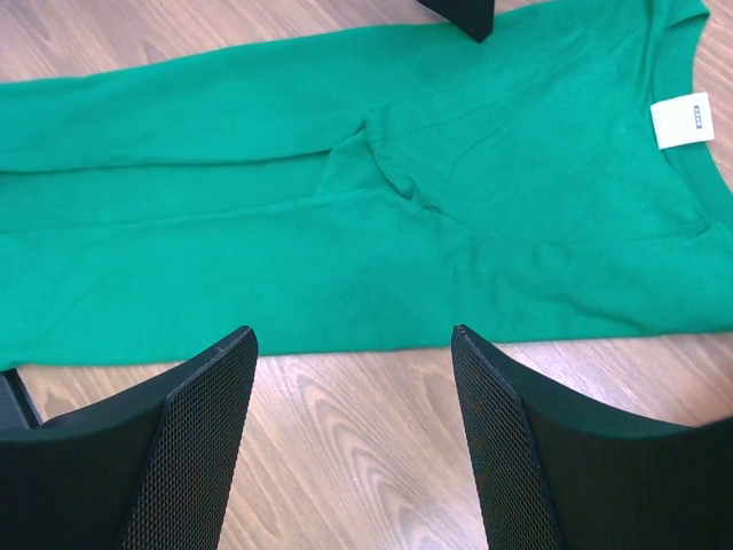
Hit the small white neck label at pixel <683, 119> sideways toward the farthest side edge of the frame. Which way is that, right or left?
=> left
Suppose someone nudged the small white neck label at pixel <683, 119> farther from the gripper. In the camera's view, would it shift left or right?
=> right
